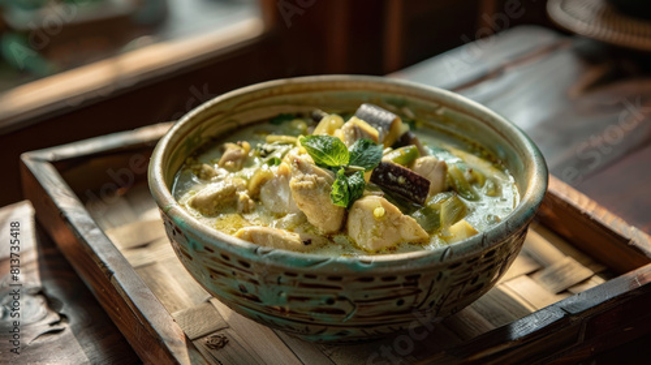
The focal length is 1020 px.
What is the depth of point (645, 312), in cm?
49.9
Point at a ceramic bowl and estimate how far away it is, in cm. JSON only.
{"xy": [344, 279], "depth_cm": 42.3}
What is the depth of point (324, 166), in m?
0.49
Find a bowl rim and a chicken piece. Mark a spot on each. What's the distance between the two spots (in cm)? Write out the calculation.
Bowl rim: pixel (358, 262), depth ≈ 42.0 cm
Chicken piece: pixel (280, 239), depth ≈ 45.6 cm
Offset across the image ≈ 3.5 cm
Depth offset = 45.6 - 42.0 = 3.6 cm
Total distance = √(offset across the image² + depth offset²) = √(3.5² + 3.6²) = 5.0 cm
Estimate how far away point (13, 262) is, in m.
0.56
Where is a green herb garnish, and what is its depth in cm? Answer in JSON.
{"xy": [344, 164], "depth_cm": 48.8}
